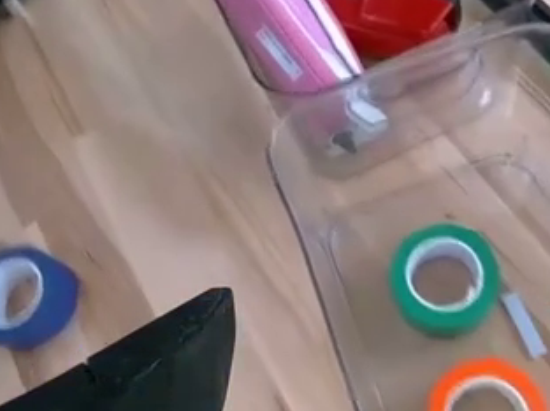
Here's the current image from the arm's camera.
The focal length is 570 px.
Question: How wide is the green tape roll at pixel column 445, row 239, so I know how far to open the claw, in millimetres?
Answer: 59 mm

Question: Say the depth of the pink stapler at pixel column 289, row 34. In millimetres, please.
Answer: 337 mm

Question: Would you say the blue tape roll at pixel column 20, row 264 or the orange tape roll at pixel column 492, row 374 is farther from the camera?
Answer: The blue tape roll

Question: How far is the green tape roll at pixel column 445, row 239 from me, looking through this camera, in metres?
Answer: 0.33 m

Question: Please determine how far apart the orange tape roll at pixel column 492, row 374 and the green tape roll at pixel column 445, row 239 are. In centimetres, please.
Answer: 8 cm

